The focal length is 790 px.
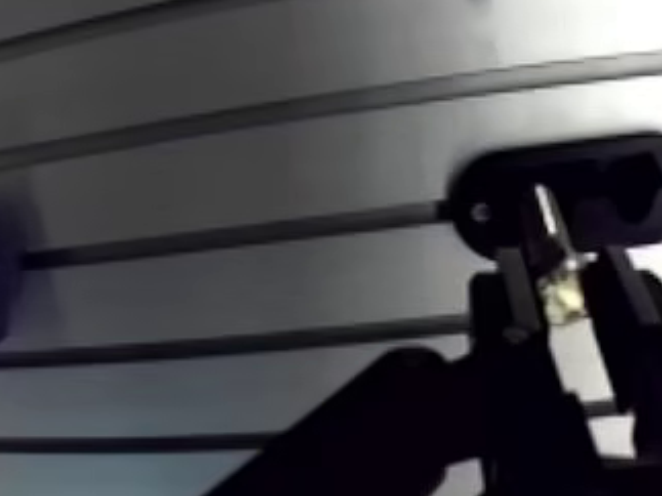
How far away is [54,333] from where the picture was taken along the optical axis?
14.52 inches

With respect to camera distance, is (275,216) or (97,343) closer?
(275,216)

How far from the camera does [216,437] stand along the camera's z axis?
1.230 feet

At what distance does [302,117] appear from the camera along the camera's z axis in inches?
12.72

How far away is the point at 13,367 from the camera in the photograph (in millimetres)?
383

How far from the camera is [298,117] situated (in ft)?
1.063

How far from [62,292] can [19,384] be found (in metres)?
0.063

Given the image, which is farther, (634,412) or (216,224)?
(216,224)

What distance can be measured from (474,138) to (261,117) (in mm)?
89

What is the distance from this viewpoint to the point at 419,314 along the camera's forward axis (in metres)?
0.334

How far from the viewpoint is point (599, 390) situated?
33.2 cm

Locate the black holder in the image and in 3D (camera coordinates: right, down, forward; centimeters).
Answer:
[650, 195], at (12.6, -2.0, 29.2)

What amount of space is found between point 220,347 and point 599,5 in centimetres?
22.3

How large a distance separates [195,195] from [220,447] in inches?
4.93

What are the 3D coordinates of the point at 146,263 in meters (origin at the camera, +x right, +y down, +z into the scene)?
(-0.083, 0.007, 0.350)

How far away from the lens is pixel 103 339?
36.5 cm

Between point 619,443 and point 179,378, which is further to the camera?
point 179,378

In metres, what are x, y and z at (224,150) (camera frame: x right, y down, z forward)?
(-0.045, -0.041, 0.328)
